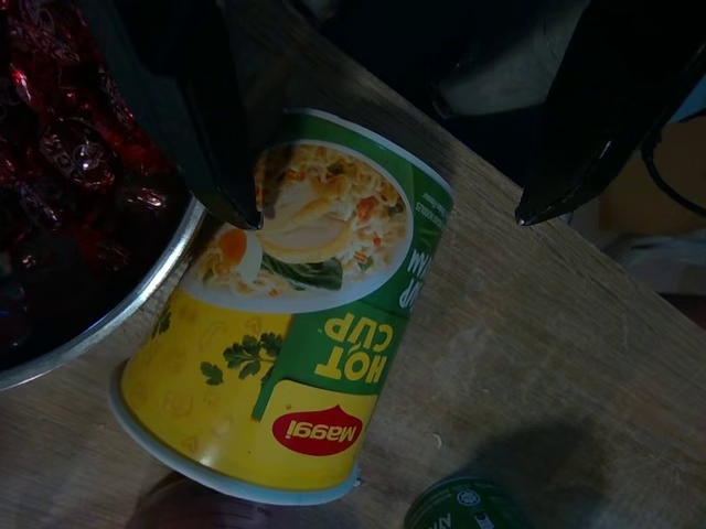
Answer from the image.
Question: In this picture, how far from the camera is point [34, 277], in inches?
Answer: 6.7

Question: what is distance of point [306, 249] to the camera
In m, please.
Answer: 0.133

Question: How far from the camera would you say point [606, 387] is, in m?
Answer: 0.268

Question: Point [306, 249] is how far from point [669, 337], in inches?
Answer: 9.9

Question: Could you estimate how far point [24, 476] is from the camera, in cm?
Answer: 21.3

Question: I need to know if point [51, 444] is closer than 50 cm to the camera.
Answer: yes

